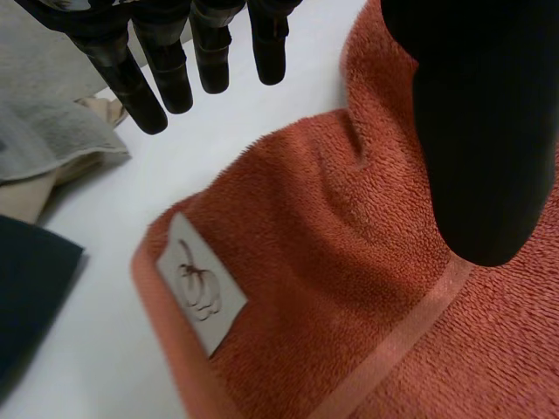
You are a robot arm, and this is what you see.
viewer distance to the spot at (69, 54) = 53.8 cm.
est. distance the spot at (12, 90) to the spot at (24, 51) = 6.3 cm.
estimated depth of the spot at (24, 51) = 50.6 cm.
the spot at (66, 77) z-depth = 55.2 cm.
depth at the spot at (12, 90) = 52.0 cm.
